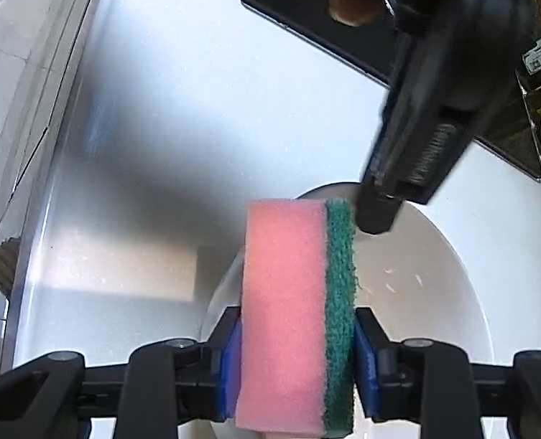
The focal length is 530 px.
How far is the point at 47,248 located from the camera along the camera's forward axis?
232 mm

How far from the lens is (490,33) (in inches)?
5.01

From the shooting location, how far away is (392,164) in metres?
0.181

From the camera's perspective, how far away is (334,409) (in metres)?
0.125

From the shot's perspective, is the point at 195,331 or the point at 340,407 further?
the point at 195,331

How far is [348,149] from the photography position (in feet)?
1.240

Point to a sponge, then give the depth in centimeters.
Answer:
[289,316], 13.2 centimeters

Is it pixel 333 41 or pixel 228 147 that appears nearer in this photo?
pixel 228 147

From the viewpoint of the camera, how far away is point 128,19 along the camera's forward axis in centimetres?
30.0

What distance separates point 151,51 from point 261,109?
8.1 centimetres

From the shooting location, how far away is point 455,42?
13.1 centimetres

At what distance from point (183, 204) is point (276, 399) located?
0.172 metres

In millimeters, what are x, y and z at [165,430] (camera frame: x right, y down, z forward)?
(-15, 30, 70)

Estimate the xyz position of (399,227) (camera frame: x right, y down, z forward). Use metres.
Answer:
(0.068, 0.005, 0.275)

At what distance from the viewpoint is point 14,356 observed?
20.4 cm

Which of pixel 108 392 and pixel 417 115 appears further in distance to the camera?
pixel 417 115

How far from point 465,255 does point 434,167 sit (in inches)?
10.71

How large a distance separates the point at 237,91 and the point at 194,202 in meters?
0.088
